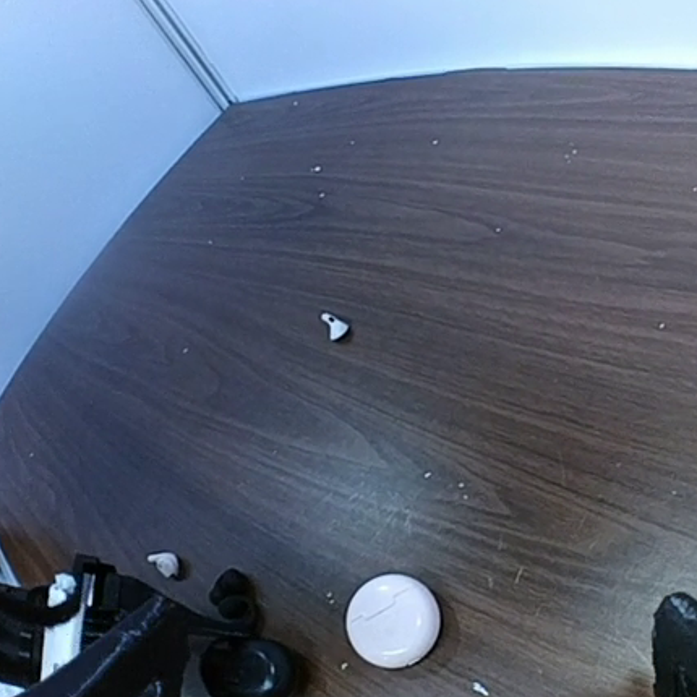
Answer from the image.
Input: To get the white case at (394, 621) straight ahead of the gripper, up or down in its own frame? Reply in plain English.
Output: For pointing at the white case at (394, 621), the required vertical shift in the tool frame is down.
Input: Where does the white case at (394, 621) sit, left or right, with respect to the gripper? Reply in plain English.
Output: To reach the white case at (394, 621), the hand has to go left.
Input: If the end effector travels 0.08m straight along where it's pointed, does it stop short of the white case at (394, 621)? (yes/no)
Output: Yes.
